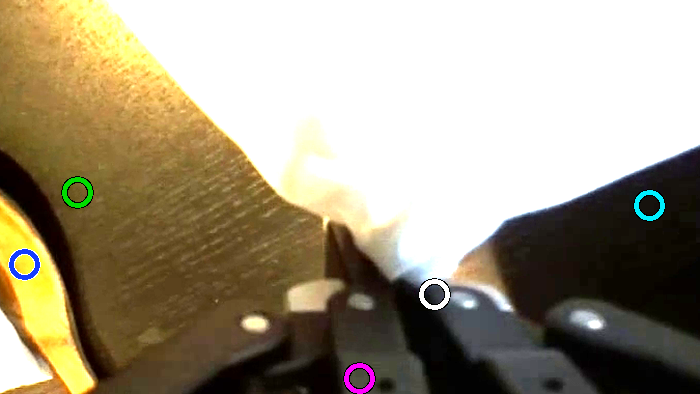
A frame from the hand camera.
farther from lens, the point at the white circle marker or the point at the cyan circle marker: the point at the cyan circle marker
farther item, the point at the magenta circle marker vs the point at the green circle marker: the point at the green circle marker
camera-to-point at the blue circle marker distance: 27.6 cm
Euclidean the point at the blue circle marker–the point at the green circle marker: 3.8 cm
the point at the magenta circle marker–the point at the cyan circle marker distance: 18.5 cm
